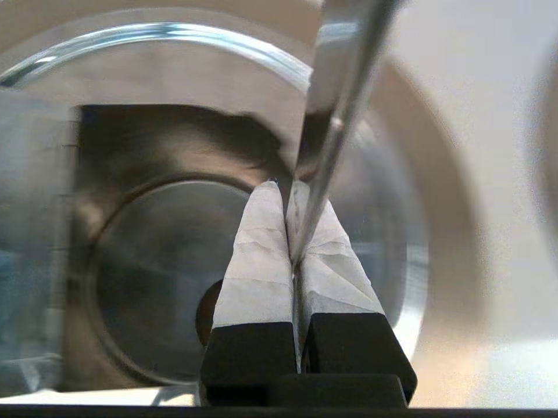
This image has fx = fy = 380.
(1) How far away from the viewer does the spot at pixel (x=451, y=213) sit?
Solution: 0.196 meters
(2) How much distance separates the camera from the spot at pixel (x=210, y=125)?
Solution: 0.196 meters
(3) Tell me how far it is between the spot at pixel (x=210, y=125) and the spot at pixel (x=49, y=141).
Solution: 0.080 meters
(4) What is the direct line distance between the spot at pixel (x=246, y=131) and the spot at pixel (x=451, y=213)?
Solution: 0.112 meters
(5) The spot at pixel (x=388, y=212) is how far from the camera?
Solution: 0.191 meters
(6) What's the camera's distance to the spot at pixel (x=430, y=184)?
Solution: 0.198 meters
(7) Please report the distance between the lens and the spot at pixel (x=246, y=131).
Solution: 0.198 meters
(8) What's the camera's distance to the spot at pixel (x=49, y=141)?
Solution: 0.179 meters
